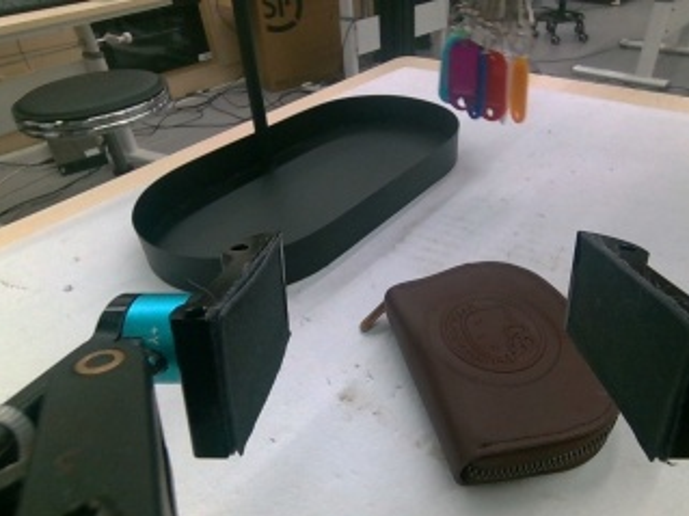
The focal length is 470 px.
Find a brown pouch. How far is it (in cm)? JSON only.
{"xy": [519, 404], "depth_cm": 18.9}
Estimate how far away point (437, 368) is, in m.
0.205
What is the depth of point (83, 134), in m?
0.958
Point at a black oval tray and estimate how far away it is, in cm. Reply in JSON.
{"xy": [312, 180], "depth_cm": 40.3}
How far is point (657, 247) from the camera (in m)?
0.311
